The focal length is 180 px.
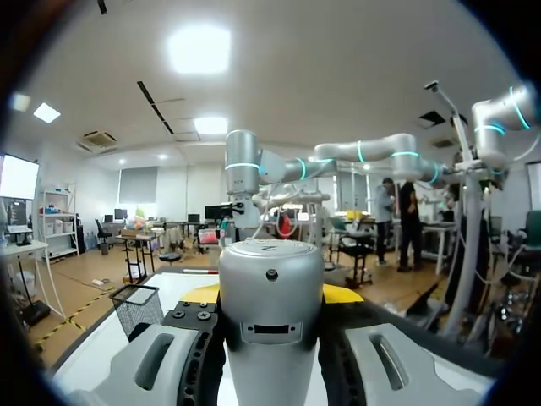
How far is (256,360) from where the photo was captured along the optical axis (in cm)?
6.3

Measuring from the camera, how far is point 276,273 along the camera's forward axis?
0.225 feet

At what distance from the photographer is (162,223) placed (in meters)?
3.780

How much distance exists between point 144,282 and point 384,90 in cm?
305.7

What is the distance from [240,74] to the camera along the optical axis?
1.705 meters

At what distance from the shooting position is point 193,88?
5.947ft

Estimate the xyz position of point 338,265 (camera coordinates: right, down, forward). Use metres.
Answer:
(0.825, 0.726, 2.139)

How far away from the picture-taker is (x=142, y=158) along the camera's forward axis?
3681 millimetres

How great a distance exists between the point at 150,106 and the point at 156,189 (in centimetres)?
278.1

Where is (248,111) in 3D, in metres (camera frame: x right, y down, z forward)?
(-0.440, -1.616, 2.624)

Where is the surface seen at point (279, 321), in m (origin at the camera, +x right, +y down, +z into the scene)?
(0.002, 0.048, 0.066)

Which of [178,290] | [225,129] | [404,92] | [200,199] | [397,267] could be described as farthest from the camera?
[200,199]

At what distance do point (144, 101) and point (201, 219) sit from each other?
10.725 feet

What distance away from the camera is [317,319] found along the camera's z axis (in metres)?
0.075

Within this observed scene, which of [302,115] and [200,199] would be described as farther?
[200,199]

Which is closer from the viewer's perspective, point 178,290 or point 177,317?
point 177,317

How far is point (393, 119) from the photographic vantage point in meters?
2.481

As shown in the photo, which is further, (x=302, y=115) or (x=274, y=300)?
(x=302, y=115)

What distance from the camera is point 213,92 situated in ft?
6.535

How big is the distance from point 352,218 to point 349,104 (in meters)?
3.177

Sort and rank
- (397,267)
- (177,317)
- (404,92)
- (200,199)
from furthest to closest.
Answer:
1. (200,199)
2. (397,267)
3. (404,92)
4. (177,317)

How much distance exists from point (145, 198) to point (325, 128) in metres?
4.831

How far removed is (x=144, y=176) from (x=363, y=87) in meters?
5.442
